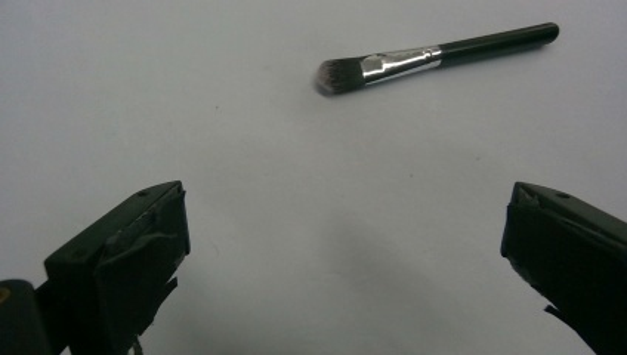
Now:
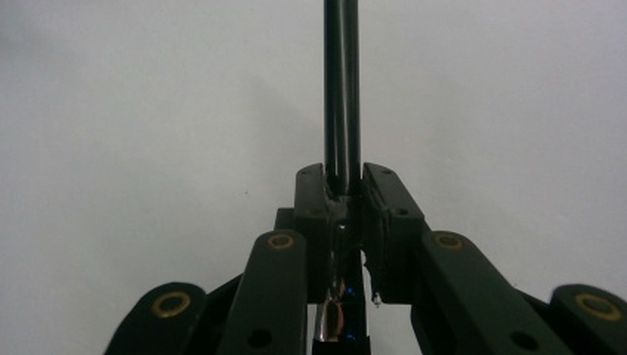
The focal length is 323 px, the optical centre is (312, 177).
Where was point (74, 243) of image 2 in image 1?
[32, 171]
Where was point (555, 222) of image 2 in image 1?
[505, 103]
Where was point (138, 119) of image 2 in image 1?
[98, 51]
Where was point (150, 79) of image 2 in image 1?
[108, 15]
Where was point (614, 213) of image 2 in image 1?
[552, 92]
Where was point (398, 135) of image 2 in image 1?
[358, 45]
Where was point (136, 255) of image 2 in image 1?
[104, 174]
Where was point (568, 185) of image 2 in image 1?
[512, 73]
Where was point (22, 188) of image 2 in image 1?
out of view
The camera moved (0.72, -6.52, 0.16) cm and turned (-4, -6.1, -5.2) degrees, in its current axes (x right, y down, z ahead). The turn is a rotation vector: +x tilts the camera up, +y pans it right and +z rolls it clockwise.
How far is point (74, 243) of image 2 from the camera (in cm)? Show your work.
Same point in image 1: (32, 171)
Lens distortion: small
With the camera's turn undone = (32, 171) rotated by (4, 6.1, 5.2) degrees = (88, 128)
Disparity in y = 128 - 243 = -115 px
Pixels from centre = 128 - 177 = -49 px
Depth = (focal length · move down - pixels from centre · move ahead) / disparity = (323 · (-6.52) - (-49) · 0.16) / (-115) = (-2105.96 - (-7.84)) / (-115) = -2098.12 / (-115) = 18.2 cm
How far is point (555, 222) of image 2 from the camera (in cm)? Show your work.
Same point in image 1: (505, 103)
Lens distortion: small
With the camera's turn undone = (505, 103) rotated by (4, 6.1, 5.2) degrees = (567, 94)
Disparity in y = 94 - 222 = -128 px
Pixels from centre = 94 - 177 = -83 px
Depth = (focal length · move down - pixels from centre · move ahead) / disparity = (323 · (-6.52) - (-83) · 0.16) / (-128) = (-2105.96 - (-13.28)) / (-128) = -2092.68 / (-128) = 16.3 cm
